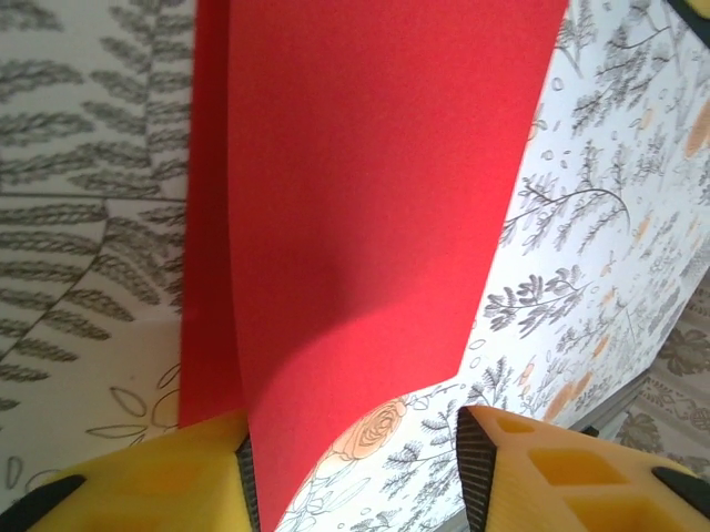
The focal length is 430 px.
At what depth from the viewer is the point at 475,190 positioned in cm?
12.3

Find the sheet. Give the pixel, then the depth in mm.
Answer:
(366,187), 95 mm

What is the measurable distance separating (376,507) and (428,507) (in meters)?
0.06

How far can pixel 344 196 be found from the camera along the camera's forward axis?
9.2cm

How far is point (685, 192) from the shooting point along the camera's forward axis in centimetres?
28.7

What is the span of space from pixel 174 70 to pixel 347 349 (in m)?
0.08

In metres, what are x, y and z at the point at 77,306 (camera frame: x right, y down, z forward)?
(-0.045, 0.006, 0.068)

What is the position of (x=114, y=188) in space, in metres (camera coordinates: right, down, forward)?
(-0.036, -0.012, 0.064)

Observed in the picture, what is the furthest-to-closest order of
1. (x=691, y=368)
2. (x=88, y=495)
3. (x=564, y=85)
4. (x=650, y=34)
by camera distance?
(x=691, y=368), (x=650, y=34), (x=564, y=85), (x=88, y=495)

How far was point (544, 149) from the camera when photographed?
0.14m

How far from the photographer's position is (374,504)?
7.03 inches

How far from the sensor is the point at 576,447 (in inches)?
2.75

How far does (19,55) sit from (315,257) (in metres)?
0.06

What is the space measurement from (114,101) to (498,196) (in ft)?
0.35

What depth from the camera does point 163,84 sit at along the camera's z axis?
6.2 centimetres

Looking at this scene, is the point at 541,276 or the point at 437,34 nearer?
the point at 437,34

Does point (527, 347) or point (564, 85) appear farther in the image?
point (527, 347)

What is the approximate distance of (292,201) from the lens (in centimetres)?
8.4
